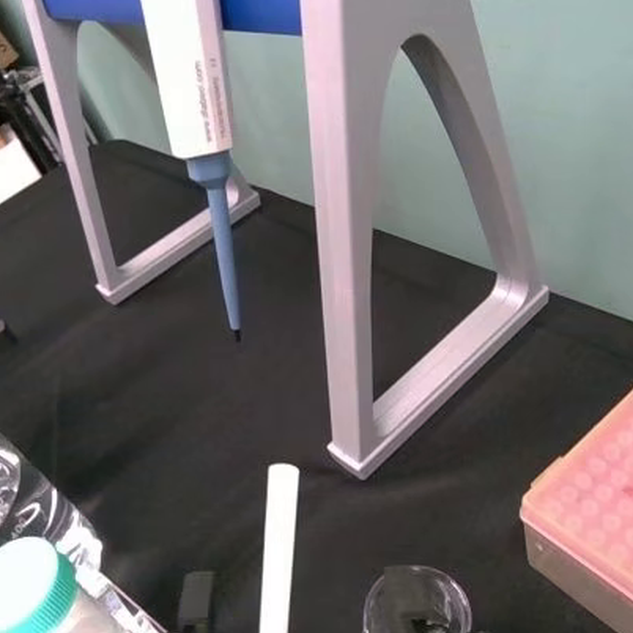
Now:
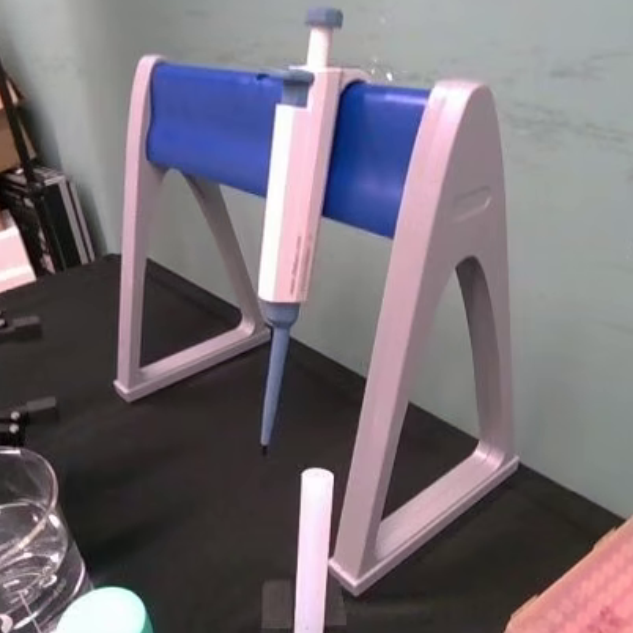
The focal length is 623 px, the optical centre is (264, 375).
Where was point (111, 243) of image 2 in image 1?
[114, 133]
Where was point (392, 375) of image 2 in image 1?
[340, 216]
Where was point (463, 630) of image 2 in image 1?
[487, 502]
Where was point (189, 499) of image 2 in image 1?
[181, 400]
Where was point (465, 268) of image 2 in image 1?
[421, 56]
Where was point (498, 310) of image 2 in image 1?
[478, 105]
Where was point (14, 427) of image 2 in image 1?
out of view
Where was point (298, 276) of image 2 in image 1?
[211, 117]
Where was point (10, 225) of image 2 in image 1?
[11, 139]
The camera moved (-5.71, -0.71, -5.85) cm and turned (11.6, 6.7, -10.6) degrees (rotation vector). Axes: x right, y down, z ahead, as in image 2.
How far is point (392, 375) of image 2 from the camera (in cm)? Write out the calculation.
Match in image 1: (340, 216)
Lens distortion: small
Without the rotation = (340, 216) rotated by (-11.6, -6.7, 10.6) degrees = (281, 355)
Parallax in x = 281 - 392 = -111 px
Pixels from centre = 281 - 264 = 17 px
Depth = (focal length * move right - pixels from centre * move ahead) / parallax = (623 * (-5.71) - 17 * (-5.85)) / (-111) = (-3557.33 - (-99.45)) / (-111) = -3457.88 / (-111) = 31.2 cm
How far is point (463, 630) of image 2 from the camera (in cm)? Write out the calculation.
Match in image 1: (487, 502)
Lens distortion: small
Without the rotation = (487, 502) rotated by (-11.6, -6.7, 10.6) degrees = (381, 668)
Parallax in x = 381 - 463 = -82 px
Pixels from centre = 381 - 264 = 117 px
Depth = (focal length * move right - pixels from centre * move ahead) / parallax = (623 * (-5.71) - 117 * (-5.85)) / (-82) = (-3557.33 - (-684.45)) / (-82) = -2872.88 / (-82) = 35.0 cm
